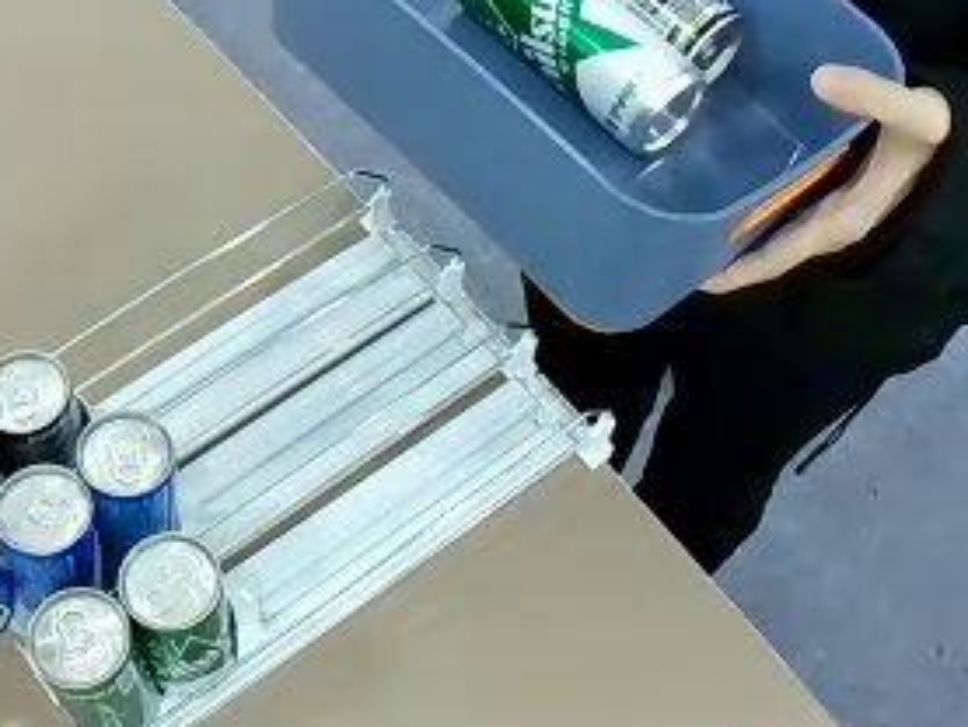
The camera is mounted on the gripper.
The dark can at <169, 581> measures 2 inches across.
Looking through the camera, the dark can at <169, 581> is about 24 inches away.
